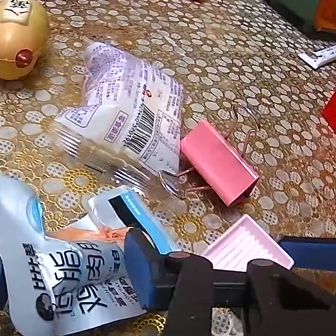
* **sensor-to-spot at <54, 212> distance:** 19.6 cm.
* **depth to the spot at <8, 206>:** 12.4 cm.
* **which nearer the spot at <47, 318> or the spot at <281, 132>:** The spot at <47, 318>.
